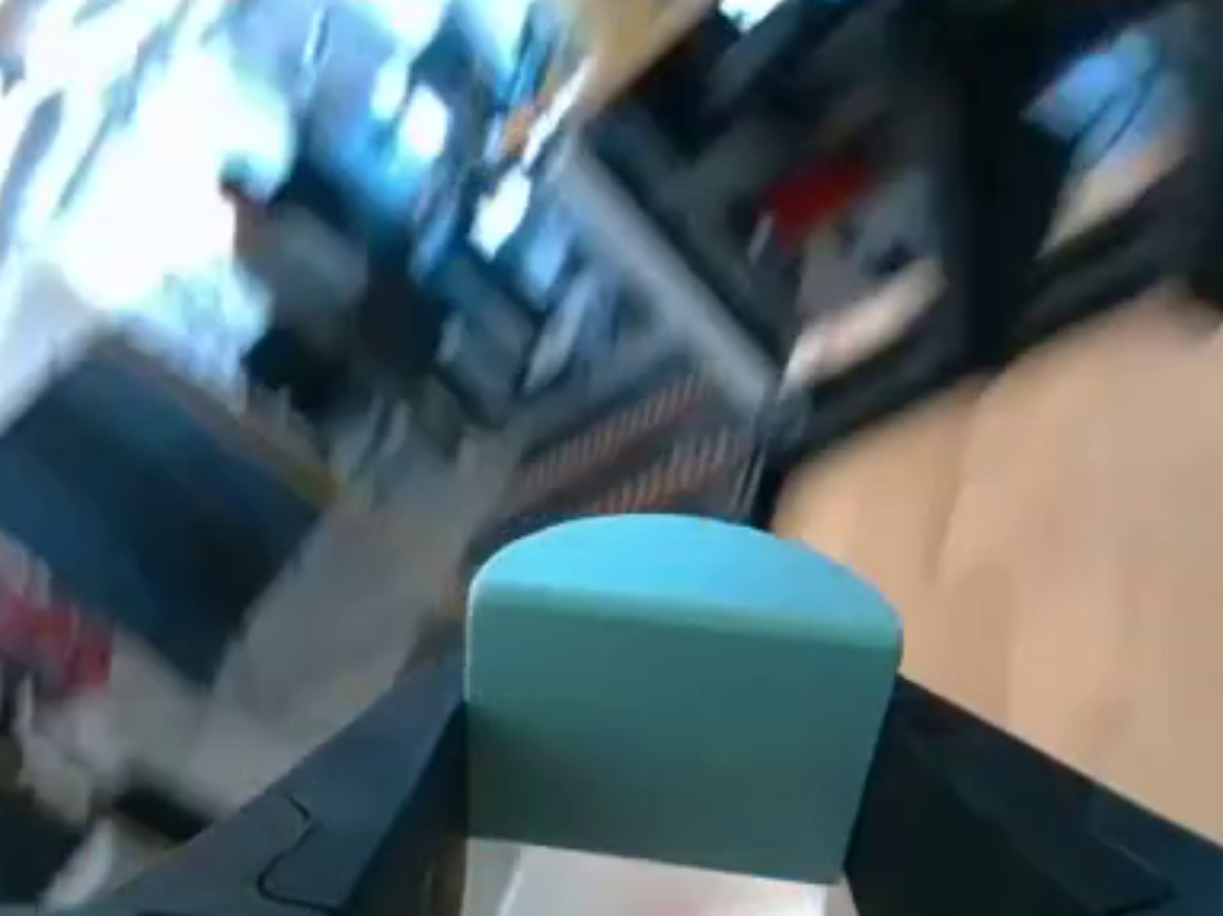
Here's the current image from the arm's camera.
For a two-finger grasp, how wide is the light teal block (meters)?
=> 0.037 m
